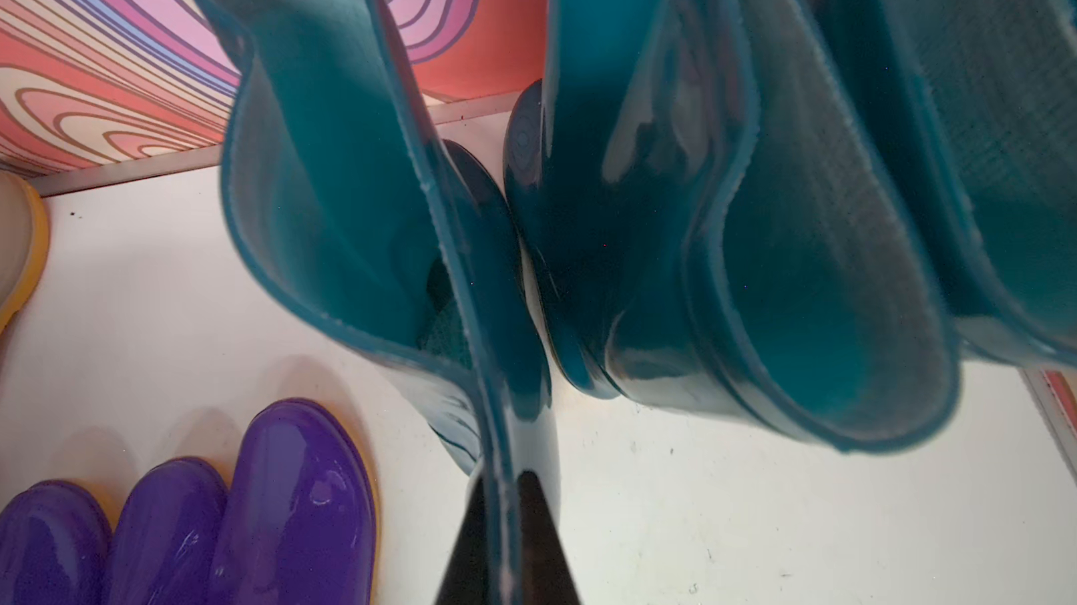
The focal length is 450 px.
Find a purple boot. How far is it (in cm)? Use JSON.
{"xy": [291, 578], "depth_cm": 25.6}
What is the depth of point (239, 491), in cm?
28.1
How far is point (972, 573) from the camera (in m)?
0.279
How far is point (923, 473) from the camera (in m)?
0.298
